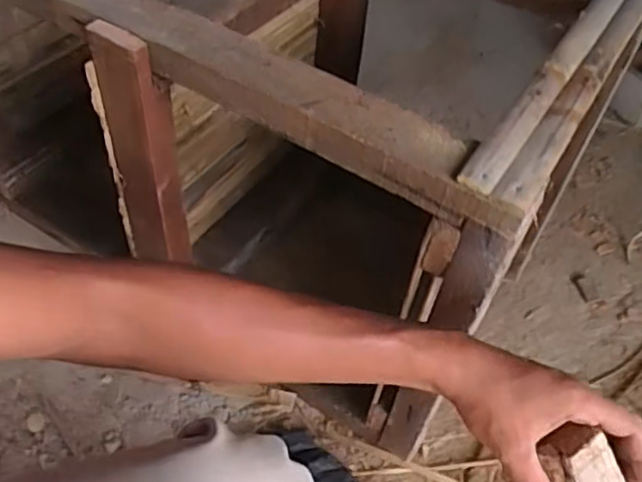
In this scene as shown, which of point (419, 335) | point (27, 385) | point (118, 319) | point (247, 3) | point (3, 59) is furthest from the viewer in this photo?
point (3, 59)

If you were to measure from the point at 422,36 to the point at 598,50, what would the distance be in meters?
0.890

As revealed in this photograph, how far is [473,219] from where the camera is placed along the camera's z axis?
478 millimetres

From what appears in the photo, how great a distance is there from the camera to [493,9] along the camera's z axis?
129.6cm

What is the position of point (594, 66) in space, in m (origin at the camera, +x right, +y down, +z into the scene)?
(0.244, -0.156, 0.566)

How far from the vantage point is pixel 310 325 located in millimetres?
428

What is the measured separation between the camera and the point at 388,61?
4.918 feet

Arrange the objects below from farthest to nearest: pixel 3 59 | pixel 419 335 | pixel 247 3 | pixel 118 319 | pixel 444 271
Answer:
pixel 3 59 > pixel 247 3 > pixel 444 271 > pixel 419 335 > pixel 118 319

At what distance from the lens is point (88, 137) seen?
109.3cm

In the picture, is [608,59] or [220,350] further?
[608,59]

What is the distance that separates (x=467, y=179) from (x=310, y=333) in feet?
0.522

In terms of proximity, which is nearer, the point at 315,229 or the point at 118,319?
the point at 118,319

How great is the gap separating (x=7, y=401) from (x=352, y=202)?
21.85 inches

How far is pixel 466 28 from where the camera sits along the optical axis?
4.482 ft

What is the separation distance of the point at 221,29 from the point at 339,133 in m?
0.165

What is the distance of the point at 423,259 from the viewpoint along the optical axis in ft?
1.775

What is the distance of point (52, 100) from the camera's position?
3.462 ft

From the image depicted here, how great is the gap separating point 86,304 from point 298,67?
0.917 feet

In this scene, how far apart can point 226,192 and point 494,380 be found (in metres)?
0.591

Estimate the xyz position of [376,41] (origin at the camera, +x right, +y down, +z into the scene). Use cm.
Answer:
(12.9, -46.0, 146.3)

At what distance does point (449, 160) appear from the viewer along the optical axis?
0.489m

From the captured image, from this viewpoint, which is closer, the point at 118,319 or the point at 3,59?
the point at 118,319

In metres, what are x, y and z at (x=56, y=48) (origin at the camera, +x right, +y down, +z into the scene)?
(-0.394, -0.288, 0.953)
